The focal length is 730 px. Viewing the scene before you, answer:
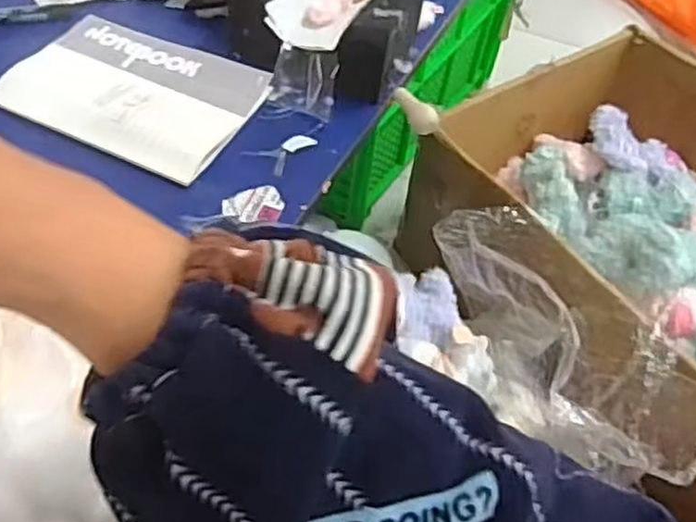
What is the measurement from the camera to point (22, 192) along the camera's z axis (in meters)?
0.18

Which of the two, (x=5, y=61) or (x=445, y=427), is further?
(x=5, y=61)

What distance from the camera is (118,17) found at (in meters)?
0.66

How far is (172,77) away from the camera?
0.61 metres

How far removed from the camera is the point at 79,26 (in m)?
0.64

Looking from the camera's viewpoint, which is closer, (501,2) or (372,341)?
(372,341)

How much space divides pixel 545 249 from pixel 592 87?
0.48 metres

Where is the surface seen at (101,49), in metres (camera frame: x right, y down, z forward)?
(-0.223, -0.190, 0.623)

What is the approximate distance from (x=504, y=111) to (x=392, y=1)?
0.55 metres

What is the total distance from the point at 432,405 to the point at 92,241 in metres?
0.11

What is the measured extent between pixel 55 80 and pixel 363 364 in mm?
490

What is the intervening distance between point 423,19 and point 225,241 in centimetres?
55.0

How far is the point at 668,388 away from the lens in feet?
2.40

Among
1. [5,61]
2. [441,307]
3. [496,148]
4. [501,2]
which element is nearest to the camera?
[5,61]

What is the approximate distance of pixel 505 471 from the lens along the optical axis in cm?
22.1

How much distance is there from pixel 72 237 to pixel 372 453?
102mm

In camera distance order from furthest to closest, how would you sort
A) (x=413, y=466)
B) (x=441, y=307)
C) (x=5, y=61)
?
(x=441, y=307), (x=5, y=61), (x=413, y=466)

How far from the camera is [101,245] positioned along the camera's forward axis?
0.608 feet

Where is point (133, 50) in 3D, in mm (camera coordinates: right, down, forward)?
(-194, -190, 627)

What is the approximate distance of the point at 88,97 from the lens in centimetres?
56.7

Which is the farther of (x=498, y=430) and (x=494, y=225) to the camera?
(x=494, y=225)

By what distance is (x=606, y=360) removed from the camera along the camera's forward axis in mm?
806

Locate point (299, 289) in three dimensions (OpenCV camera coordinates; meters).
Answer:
(-0.013, 0.007, 0.195)
